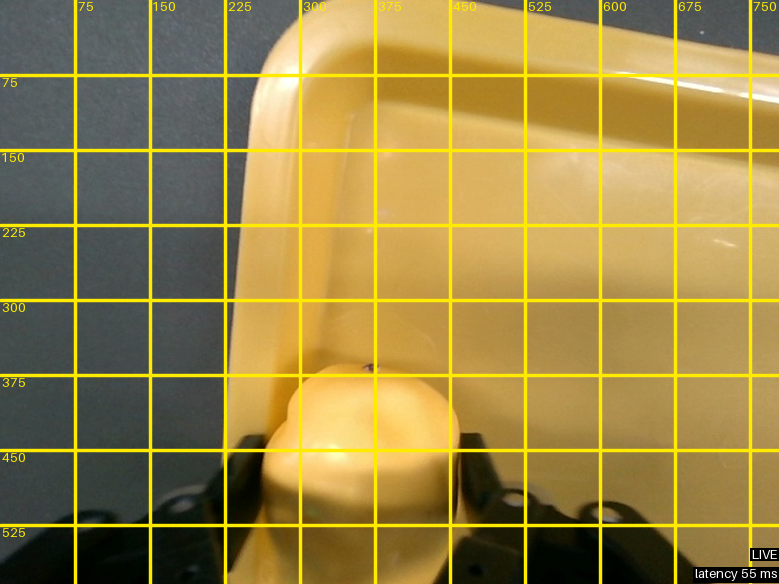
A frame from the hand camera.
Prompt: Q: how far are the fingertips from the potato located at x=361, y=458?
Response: Approx. 1.5in.

